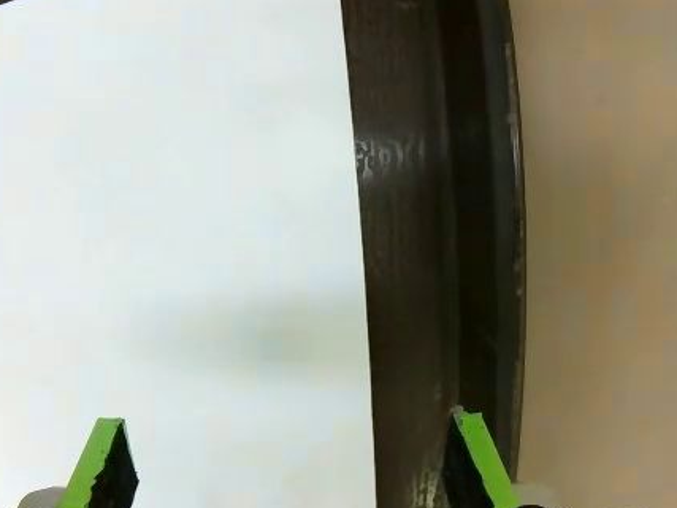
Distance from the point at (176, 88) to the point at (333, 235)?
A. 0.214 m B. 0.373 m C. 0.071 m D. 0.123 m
C.
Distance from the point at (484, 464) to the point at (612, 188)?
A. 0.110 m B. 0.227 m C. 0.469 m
A.
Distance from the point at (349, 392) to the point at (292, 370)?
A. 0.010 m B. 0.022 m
B.
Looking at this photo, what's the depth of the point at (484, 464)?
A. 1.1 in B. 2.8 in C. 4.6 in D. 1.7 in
C.
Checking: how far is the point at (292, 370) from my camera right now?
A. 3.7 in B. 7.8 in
B.
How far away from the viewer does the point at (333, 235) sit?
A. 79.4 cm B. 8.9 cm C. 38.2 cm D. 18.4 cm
D.
